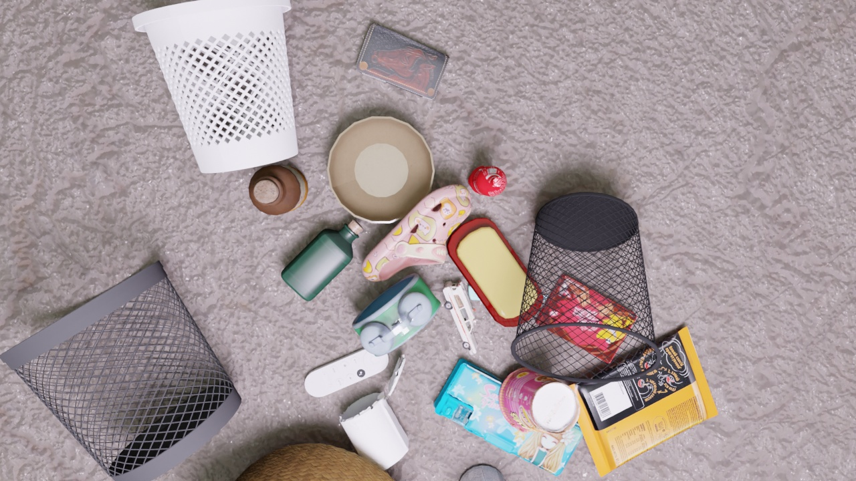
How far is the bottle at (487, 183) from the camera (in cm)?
85.9
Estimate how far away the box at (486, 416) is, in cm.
95.5
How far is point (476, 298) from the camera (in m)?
0.940
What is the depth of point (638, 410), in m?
0.943
